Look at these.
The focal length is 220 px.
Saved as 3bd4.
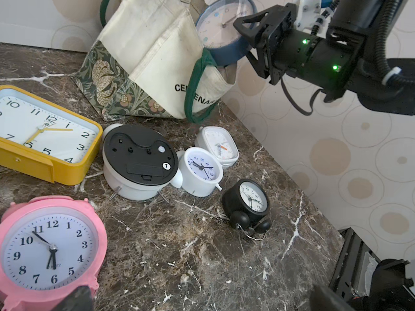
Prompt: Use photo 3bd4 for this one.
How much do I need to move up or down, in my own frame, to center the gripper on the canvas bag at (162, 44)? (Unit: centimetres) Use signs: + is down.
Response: -10.1

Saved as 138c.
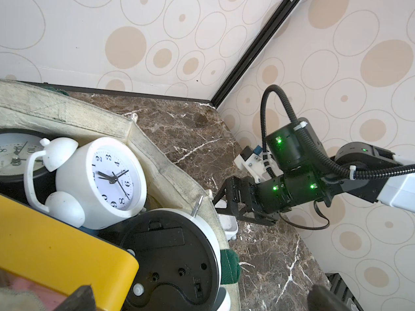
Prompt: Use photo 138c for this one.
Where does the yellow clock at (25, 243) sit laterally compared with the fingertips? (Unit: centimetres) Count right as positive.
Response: -11.9

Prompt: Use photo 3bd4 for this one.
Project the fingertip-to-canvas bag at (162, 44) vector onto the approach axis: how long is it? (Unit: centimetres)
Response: 37.0

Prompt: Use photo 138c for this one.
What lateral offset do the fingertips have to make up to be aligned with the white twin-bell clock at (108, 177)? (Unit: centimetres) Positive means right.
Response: -9.7

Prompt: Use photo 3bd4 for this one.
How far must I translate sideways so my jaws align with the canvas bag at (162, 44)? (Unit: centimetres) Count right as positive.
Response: -6.8

